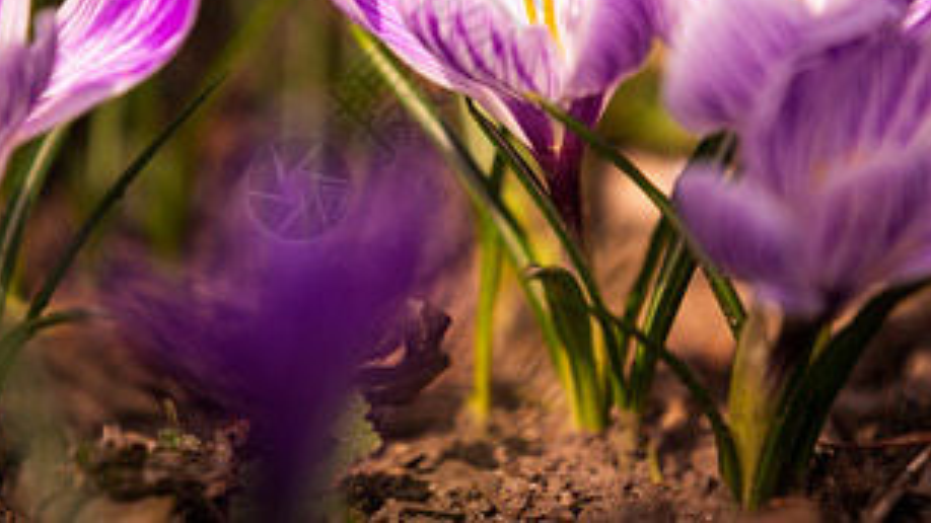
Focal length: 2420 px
need width of the green stem seen at x=485, y=317
I need it in metres. Reply in plain English.
Side to side, the width of the green stem seen at x=485, y=317 is about 0.003 m.
How far is the green stem seen at x=485, y=317 from the green leaf seen at x=467, y=177? I need it in metres. Reply in plain English.
The distance of the green stem seen at x=485, y=317 from the green leaf seen at x=467, y=177 is about 0.051 m.
